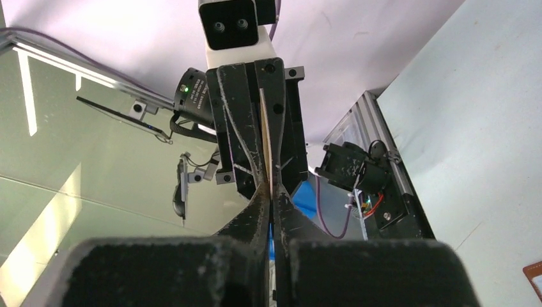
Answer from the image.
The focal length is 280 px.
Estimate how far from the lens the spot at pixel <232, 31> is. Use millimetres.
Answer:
216 millimetres
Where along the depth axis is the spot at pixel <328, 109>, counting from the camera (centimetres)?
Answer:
84.4 centimetres
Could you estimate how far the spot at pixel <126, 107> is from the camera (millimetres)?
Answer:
817 millimetres
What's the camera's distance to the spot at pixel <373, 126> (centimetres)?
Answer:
68.5 centimetres
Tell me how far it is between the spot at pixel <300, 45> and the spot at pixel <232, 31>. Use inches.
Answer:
20.8 inches
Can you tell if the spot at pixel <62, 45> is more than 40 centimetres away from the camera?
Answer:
yes
